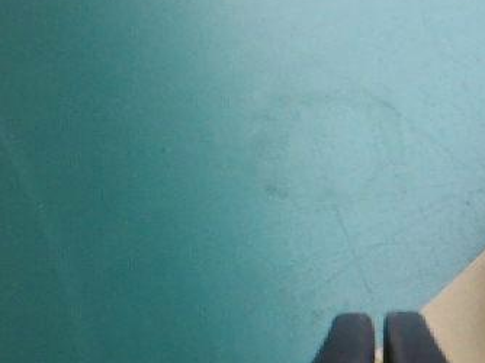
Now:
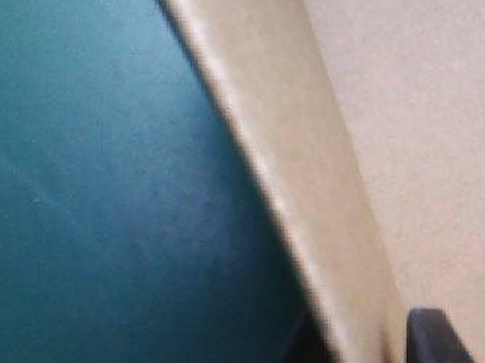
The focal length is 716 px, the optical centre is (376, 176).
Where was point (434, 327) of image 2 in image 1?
on the gripper
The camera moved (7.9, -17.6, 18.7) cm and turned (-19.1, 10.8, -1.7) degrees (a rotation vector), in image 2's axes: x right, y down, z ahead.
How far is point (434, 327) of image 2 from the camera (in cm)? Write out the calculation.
Match in image 1: it moves with the camera, so can't triangulate
Depth by eye: about 10.9 cm
